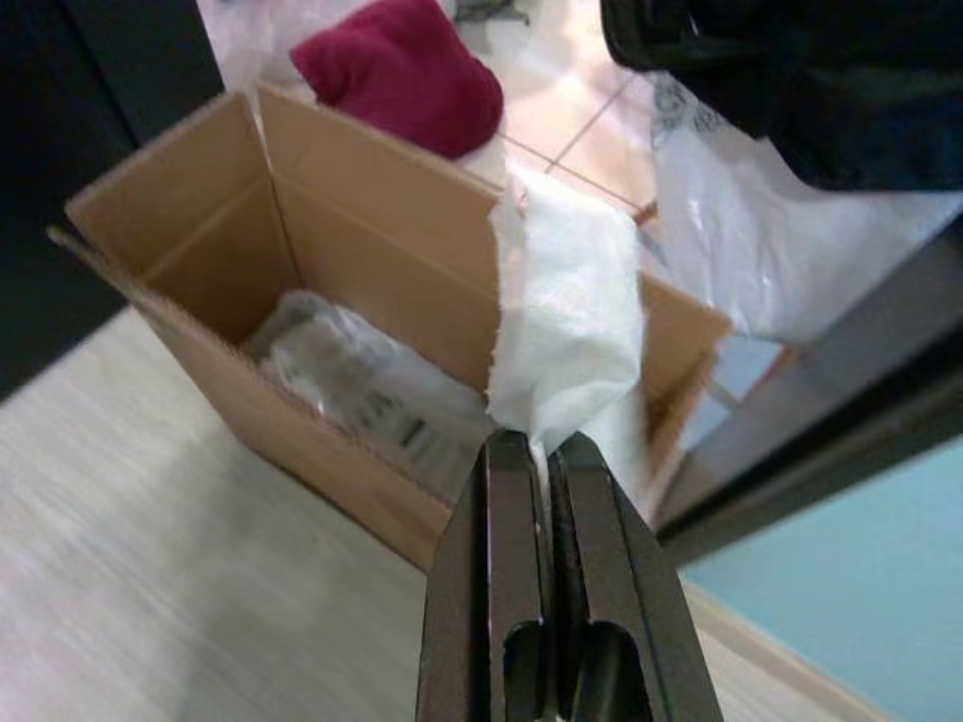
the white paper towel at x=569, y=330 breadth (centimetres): 2
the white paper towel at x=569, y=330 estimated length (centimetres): 4
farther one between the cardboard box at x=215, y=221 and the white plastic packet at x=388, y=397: white plastic packet
